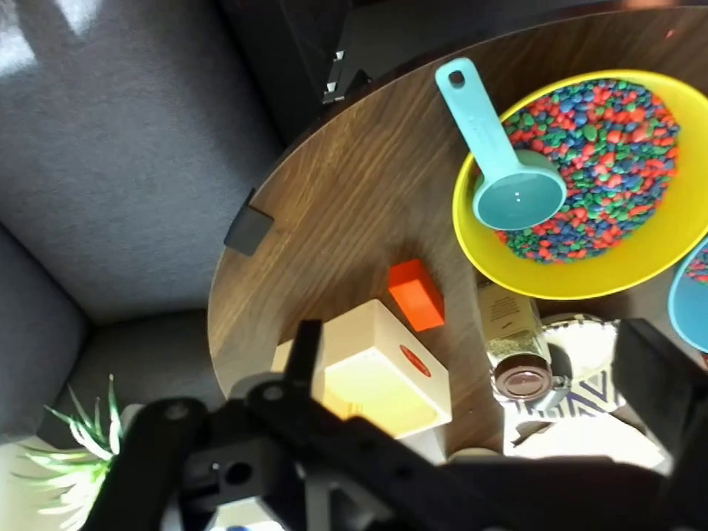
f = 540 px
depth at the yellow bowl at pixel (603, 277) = 42.3 cm
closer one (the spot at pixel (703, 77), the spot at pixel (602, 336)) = the spot at pixel (703, 77)
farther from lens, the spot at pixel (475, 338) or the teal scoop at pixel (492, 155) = the spot at pixel (475, 338)
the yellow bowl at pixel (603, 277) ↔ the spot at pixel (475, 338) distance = 15.7 cm
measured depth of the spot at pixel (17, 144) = 115.0 cm
